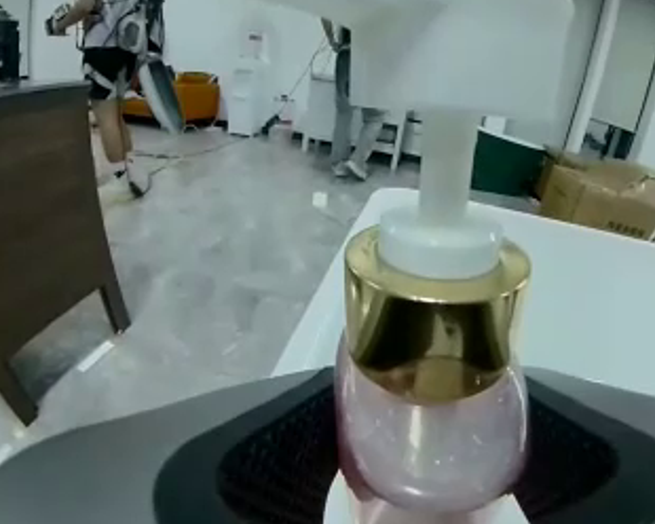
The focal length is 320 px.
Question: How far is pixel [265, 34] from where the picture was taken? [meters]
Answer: ~2.99 metres

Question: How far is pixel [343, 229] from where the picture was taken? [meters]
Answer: ~1.75 metres

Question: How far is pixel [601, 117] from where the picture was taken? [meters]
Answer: ~2.37 metres

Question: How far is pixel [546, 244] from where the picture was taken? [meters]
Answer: ~0.61 metres

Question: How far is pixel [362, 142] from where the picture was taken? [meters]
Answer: ~2.46 metres

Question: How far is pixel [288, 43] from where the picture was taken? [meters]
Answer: ~3.02 metres

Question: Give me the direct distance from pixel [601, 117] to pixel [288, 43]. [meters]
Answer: ~3.58 metres

